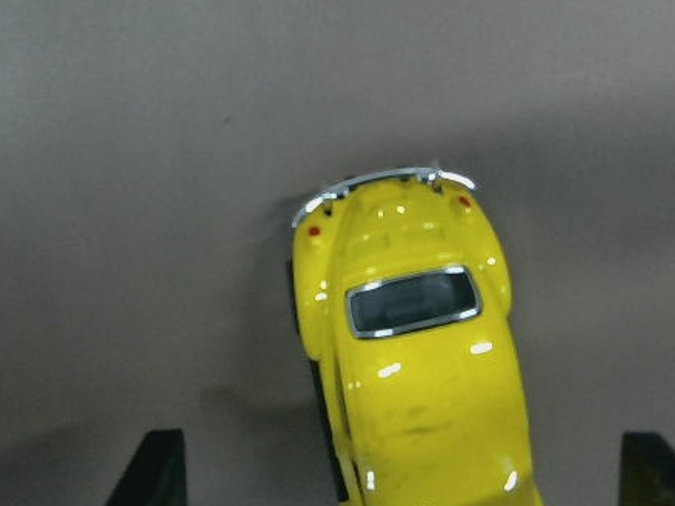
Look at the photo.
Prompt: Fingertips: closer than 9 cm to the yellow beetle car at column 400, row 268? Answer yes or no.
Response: Yes

